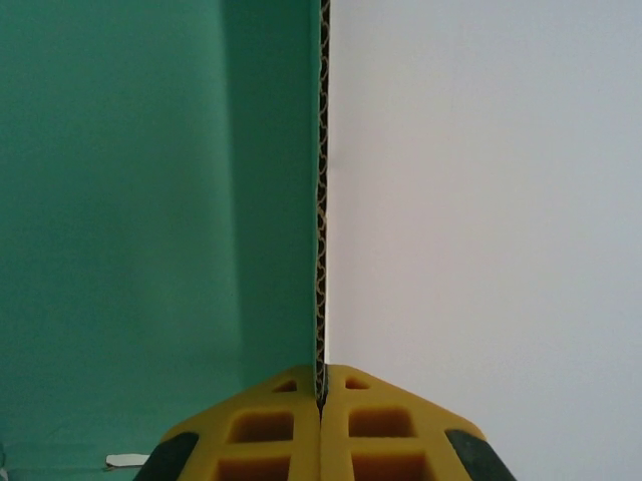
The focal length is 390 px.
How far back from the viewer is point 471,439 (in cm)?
6.1

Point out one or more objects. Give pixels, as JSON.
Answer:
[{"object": "teal panel", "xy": [131, 200]}]

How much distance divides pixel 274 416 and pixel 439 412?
0.099 ft

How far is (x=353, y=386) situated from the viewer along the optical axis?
83 mm

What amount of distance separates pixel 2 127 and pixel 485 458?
0.139m

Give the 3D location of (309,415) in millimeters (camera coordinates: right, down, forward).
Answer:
(-2, 31, 70)

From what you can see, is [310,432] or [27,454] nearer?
[310,432]

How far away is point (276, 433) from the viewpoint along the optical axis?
7.3 centimetres

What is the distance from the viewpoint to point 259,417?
0.073 meters

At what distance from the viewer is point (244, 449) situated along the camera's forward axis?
6.0cm

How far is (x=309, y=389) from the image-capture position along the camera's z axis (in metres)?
0.079

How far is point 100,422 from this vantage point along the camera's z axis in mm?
132

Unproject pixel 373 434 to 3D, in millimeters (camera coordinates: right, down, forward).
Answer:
(10, 37, 74)

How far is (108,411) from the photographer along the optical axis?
5.16 inches

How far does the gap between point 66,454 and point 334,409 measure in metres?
0.118

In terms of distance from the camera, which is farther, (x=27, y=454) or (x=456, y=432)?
(x=27, y=454)
